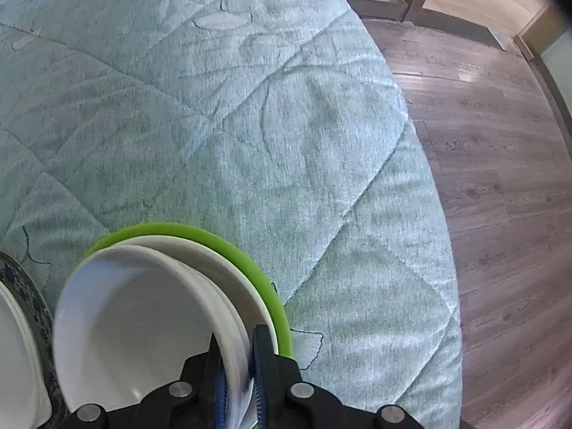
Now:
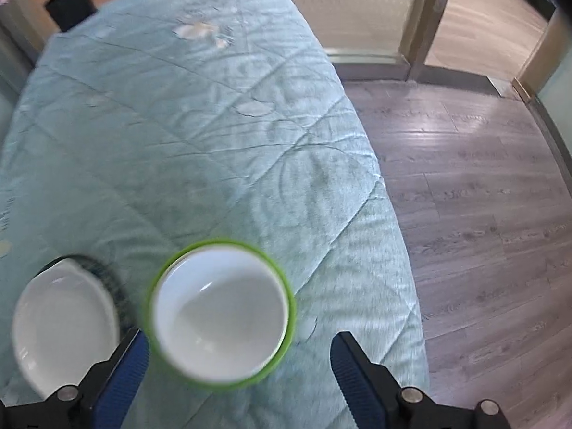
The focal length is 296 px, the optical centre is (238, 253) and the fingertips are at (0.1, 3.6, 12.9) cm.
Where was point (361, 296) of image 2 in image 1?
[389, 299]
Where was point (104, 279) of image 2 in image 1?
[17, 283]
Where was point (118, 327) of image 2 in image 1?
[35, 350]
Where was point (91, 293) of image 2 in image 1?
[2, 304]
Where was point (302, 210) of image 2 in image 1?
[298, 162]
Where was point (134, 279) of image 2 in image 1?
[55, 279]
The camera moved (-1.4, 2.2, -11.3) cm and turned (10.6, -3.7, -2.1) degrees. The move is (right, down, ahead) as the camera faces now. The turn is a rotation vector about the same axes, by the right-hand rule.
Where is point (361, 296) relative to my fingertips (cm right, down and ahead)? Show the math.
In image 1: (389, 299)
Lens distortion: large, but it mostly cancels out here
Without the rotation = (389, 299) rotated by (-10.6, 3.7, 2.1) degrees = (420, 367)
Parallax in y = 367 − 296 = 71 px
Pixels from centre = 367 − 253 = 114 px
Depth = (focal length × move down − pixels from centre × move ahead) ÷ parallax = (296 × 2.2 − 114 × (-11.3)) ÷ 71 = (651.2 − (-1288.2)) ÷ 71 = 1939.4 ÷ 71 = 27.3 cm
Right of the camera ≈ 12.2 cm
Down from the camera ≈ 4.2 cm
Offset = (right, down, depth) − fingertips = (12.2, 4.2, 27.3) − (0.1, 3.6, 12.9) = (12.1, 0.6, 14.4) cm
Between the fingers? no
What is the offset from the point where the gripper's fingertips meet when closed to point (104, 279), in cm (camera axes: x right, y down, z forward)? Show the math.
In image 1: (17, 283)
Lens distortion: too large to triangulate
Depth ≈ 29.9 cm
Right of the camera ≈ -14.7 cm
Down from the camera ≈ 2.8 cm
Offset = (right, down, depth) − fingertips = (-14.7, 2.8, 29.9) − (0.1, 3.6, 12.9) = (-14.8, -0.8, 17.0) cm
Between the fingers? no
